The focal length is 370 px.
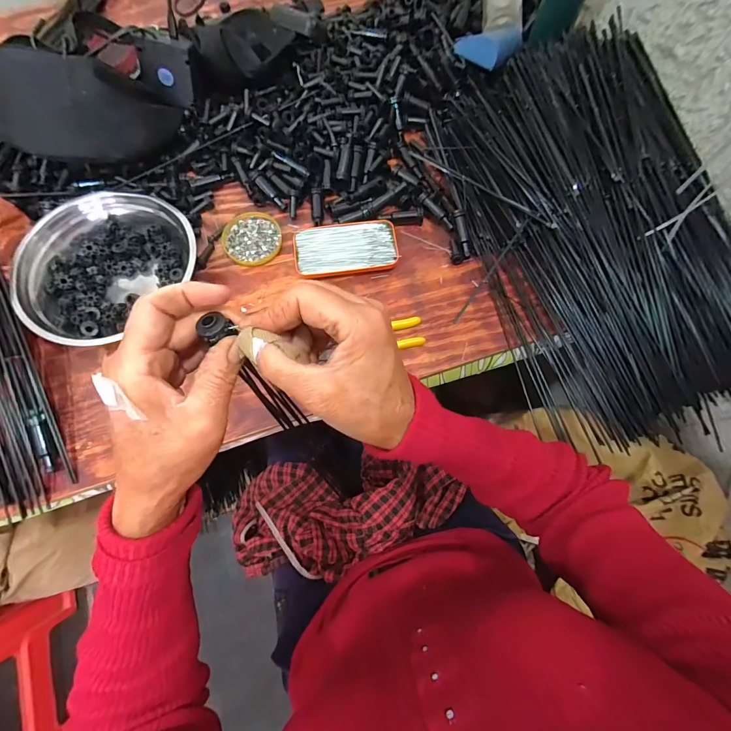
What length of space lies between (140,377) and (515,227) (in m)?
0.514

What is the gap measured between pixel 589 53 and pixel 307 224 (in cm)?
46.5

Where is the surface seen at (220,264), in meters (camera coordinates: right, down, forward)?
(-0.211, -0.147, 0.538)

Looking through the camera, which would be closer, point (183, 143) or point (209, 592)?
point (183, 143)

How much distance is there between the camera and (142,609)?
0.248 meters

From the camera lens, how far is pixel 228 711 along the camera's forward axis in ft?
3.488

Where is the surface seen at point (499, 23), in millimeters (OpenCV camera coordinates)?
(221, -564, 608)

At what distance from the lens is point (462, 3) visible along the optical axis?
0.658 metres

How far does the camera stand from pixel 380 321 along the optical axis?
21.1 cm

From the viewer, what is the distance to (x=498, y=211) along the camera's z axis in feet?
1.776

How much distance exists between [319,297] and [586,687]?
0.248m

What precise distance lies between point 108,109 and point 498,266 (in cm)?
58.5

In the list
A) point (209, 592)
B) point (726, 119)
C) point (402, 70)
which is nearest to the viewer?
point (726, 119)

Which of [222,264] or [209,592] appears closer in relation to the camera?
[222,264]

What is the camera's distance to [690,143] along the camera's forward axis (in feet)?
1.655

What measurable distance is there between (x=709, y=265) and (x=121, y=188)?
32.58 inches

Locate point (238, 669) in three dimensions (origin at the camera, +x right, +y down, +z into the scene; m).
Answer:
(-0.379, 0.908, 1.098)

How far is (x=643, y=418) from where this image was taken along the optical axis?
469mm

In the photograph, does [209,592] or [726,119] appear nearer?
[726,119]

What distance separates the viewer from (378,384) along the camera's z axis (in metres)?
0.215

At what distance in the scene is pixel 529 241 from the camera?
526 mm

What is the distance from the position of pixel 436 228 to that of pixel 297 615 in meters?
0.594

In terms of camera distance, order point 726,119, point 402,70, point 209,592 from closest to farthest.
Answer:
point 726,119 < point 402,70 < point 209,592
